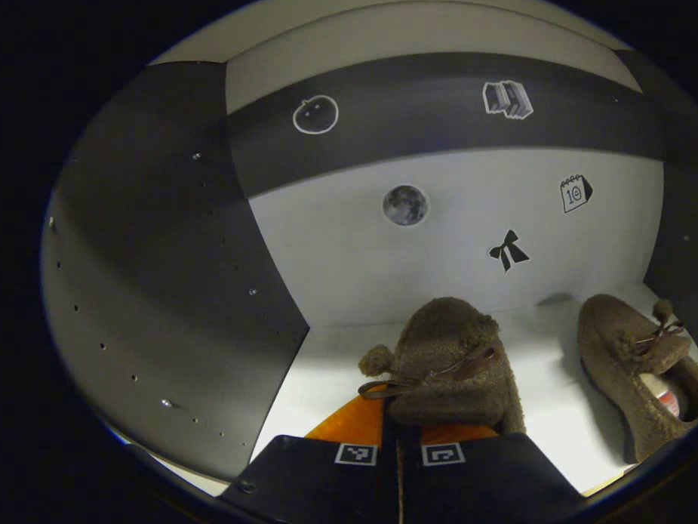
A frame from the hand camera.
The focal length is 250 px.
(1) If I'm looking through this camera, how far away is the point at (352, 262)?
Solution: It's about 0.243 m away.
(2) Locate the white shelf and estimate the distance from the camera (metres).
Solution: (310, 370), 0.248 m
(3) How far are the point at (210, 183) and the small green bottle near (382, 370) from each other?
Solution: I'd need a view that shows the small green bottle, and this one doesn't.
(4) Where in the image do you see the back wall, and how far from the camera (in metres)?
Solution: (446, 242), 0.208 m
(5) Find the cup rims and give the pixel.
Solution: I can't tell, because I don't see any cup rims.
